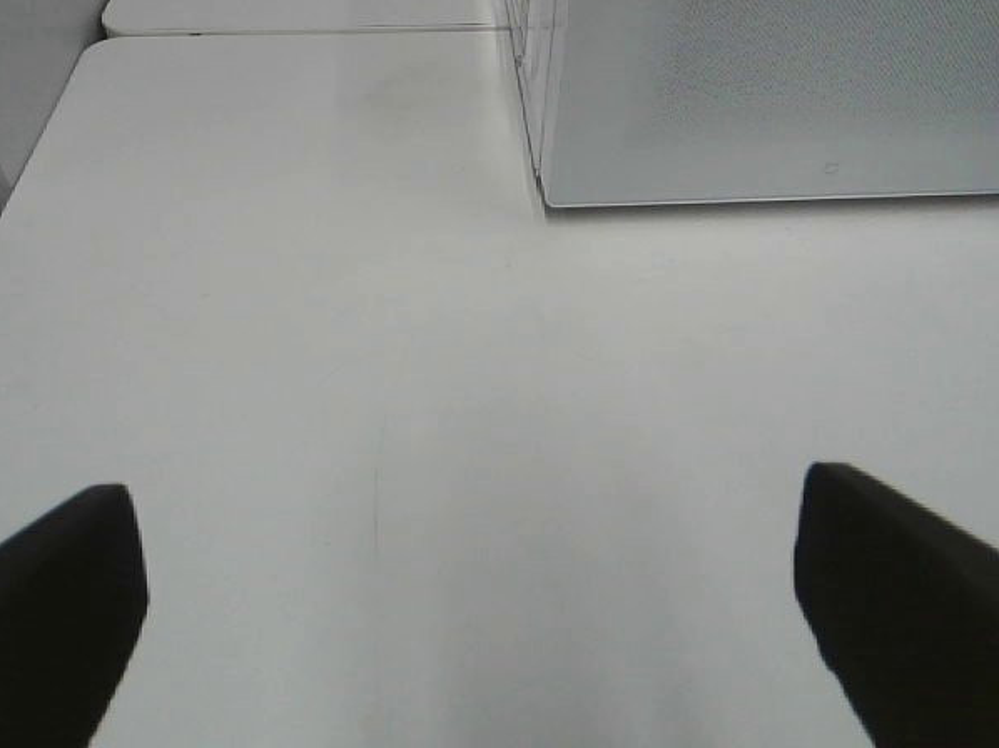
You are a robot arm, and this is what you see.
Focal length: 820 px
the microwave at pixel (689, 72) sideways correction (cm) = right: 12.9
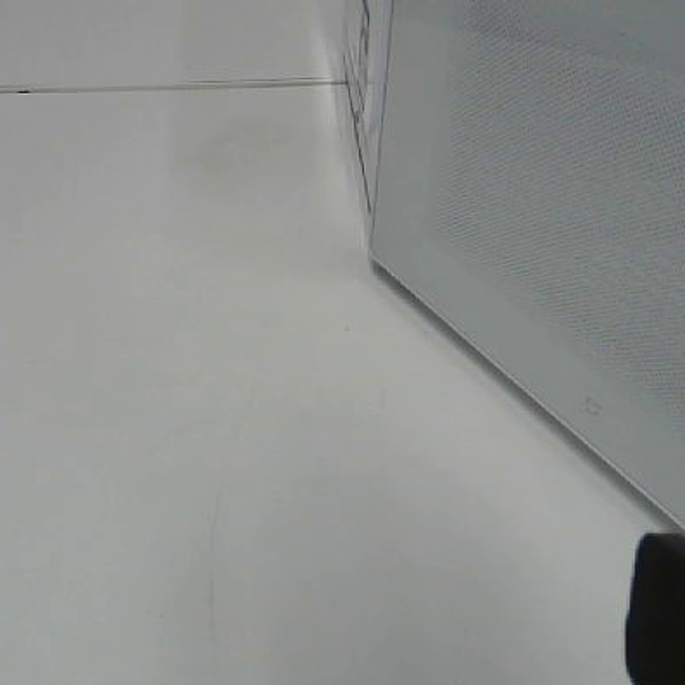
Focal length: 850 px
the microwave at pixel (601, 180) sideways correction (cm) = right: 13.6
